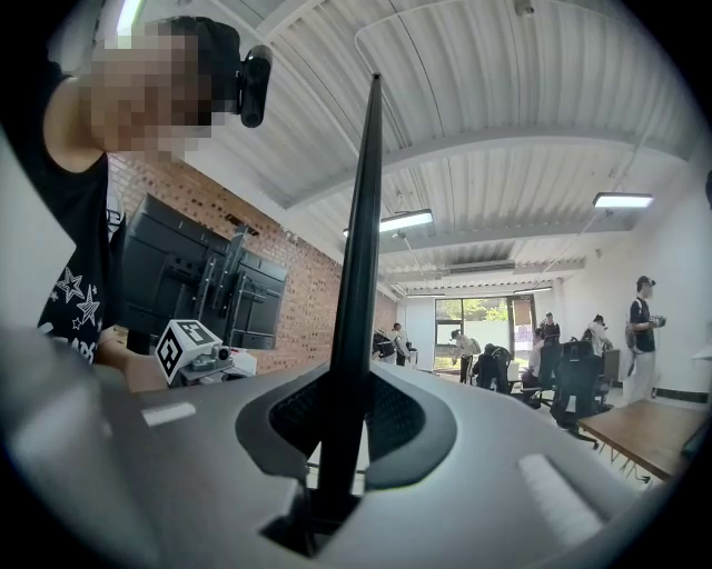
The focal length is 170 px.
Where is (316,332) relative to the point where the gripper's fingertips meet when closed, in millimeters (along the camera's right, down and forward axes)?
(-607, 738, 2267)

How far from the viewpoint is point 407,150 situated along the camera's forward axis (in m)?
1.24

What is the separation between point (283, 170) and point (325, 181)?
507 mm

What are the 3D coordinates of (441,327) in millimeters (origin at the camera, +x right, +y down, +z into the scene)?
(2489, 1441, 4634)

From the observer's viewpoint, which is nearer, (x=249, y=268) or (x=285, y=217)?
(x=249, y=268)

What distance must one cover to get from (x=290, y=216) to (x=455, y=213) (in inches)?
87.00

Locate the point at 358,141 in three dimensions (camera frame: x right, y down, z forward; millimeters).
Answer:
(6, -1254, 1274)

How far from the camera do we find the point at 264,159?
1459 mm

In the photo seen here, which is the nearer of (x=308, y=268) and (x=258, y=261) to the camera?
(x=258, y=261)

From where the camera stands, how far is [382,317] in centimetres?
421.8

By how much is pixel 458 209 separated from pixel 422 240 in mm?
826

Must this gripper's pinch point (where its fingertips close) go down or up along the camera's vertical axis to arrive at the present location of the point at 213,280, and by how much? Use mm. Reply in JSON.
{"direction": "up", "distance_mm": 46}

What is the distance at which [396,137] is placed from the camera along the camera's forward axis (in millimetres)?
1189

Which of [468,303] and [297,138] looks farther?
[468,303]

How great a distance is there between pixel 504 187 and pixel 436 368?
191.73 inches

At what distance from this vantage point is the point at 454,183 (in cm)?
154.8

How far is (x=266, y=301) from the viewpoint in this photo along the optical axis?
3.752 feet

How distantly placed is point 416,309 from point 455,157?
13.774ft

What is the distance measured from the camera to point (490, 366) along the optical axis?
5.189 ft

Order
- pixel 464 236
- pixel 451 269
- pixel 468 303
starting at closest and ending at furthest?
pixel 464 236, pixel 451 269, pixel 468 303

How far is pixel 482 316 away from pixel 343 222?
4.70m

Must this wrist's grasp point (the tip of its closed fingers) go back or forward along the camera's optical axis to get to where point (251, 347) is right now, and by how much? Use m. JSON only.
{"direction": "forward", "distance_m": 0.861}

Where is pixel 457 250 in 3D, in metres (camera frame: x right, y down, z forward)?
(1.858, -0.537, 2.840)

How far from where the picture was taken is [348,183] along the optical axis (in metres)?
1.56

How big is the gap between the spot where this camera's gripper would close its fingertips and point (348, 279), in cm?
5.5

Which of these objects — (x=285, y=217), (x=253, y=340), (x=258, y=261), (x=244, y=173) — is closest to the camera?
(x=253, y=340)

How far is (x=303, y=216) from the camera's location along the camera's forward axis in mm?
2283
